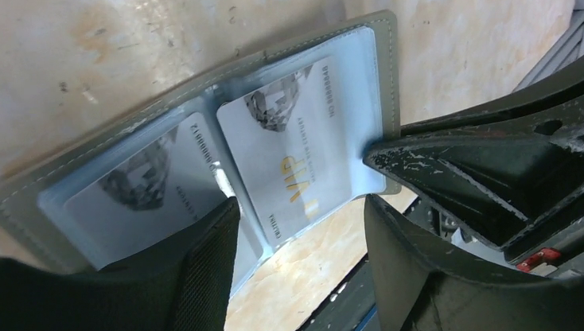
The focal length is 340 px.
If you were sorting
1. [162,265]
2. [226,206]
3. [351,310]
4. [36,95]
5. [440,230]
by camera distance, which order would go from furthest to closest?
[440,230], [351,310], [226,206], [36,95], [162,265]

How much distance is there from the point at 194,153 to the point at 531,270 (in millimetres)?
157

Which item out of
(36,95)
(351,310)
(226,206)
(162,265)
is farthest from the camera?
(351,310)

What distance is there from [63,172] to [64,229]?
1.9 cm

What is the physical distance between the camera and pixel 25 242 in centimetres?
11.0

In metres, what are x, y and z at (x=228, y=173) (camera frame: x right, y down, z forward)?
(-0.025, 0.003, 0.139)

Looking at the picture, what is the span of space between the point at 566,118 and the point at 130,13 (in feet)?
0.53

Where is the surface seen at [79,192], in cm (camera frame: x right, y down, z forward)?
(-6.7, 0.8, 11.0)

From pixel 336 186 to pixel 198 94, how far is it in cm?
8.8

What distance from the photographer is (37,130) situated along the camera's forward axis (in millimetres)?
102

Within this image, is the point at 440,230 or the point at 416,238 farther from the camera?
the point at 440,230

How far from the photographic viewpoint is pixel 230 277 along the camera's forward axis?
0.417ft

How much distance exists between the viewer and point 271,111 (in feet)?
0.45

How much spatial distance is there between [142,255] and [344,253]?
0.579 feet

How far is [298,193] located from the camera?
16.8cm

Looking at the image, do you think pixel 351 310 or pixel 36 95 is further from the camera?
pixel 351 310

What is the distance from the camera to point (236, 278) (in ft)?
0.54

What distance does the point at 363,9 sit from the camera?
174 mm

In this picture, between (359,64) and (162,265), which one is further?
(359,64)

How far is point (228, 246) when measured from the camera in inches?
4.91

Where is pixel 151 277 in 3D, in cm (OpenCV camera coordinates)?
(-2.7, 2.2, 6.8)

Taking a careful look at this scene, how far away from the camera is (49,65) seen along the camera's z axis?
9.9 cm
